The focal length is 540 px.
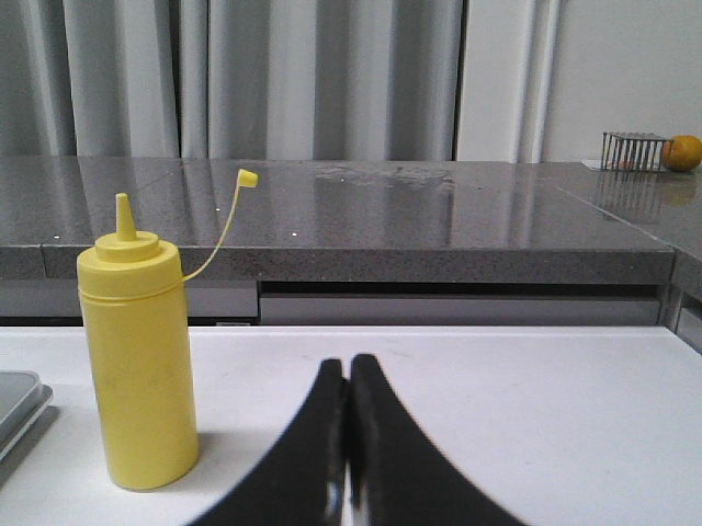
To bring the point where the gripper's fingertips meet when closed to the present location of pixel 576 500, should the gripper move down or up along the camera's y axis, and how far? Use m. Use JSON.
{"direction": "down", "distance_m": 0.137}

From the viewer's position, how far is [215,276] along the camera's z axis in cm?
58.8

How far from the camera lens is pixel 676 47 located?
43.15 inches

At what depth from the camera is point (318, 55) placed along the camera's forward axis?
1.114m

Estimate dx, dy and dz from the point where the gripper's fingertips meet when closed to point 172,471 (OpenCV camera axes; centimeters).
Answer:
(-12.3, 12.0, 25.7)

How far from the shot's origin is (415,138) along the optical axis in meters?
1.202

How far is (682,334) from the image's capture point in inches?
23.40

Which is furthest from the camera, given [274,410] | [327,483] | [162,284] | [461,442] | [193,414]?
[274,410]

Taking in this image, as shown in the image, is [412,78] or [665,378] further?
[412,78]

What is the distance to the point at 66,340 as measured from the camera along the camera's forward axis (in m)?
0.577

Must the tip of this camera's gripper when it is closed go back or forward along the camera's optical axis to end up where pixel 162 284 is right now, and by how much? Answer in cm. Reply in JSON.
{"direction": "forward", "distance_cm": 21.9}

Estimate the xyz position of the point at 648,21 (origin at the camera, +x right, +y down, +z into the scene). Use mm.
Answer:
(597, -455, 1081)

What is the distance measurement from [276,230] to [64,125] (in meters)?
0.778

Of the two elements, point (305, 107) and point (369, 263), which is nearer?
point (369, 263)

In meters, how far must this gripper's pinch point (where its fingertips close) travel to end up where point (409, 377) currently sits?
0.409

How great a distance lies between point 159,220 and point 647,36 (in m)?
1.009

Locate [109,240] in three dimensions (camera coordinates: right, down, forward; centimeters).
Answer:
(-15.0, -0.6, 34.1)

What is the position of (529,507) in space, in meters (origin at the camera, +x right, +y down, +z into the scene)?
(0.120, 0.171, 0.361)

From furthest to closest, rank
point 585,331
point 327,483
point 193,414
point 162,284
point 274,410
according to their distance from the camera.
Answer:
point 585,331 > point 274,410 > point 193,414 > point 162,284 > point 327,483

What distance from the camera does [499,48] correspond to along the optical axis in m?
1.094

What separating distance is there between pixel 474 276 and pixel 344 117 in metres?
0.716

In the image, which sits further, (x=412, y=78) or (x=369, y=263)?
(x=412, y=78)

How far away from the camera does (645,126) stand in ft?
3.757

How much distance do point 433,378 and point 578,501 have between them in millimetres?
169

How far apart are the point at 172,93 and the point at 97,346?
3.030 ft

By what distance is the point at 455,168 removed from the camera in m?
1.080

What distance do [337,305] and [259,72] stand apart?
2.394 ft
